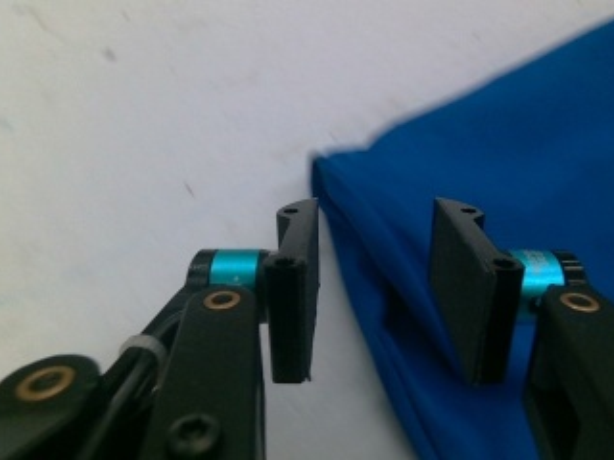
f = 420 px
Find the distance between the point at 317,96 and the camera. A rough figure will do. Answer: Approximately 8 in.
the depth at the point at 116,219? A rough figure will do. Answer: Around 7 in.
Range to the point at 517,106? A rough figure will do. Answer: It's 7 in away.
